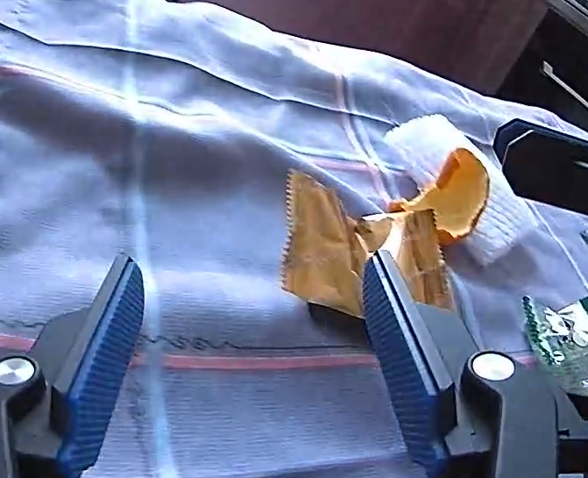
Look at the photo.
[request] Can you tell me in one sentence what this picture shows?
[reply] A gripper with two ribbed fingers is over a grey-blue cloth with coloured stripes, where a golden wrapper, a curved orange piece, a white folded item and a green shiny packet are lying.
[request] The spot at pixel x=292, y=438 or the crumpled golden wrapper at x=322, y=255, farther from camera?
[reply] the crumpled golden wrapper at x=322, y=255
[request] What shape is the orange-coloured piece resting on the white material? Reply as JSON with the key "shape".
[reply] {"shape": "curved"}
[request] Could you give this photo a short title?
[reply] Gripper reaching for a golden wrapper
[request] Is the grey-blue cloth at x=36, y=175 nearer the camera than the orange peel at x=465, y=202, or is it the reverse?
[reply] the grey-blue cloth
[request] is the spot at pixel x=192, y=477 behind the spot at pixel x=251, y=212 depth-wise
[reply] no
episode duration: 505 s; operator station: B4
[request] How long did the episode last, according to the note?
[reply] The episode lasted 505 s.
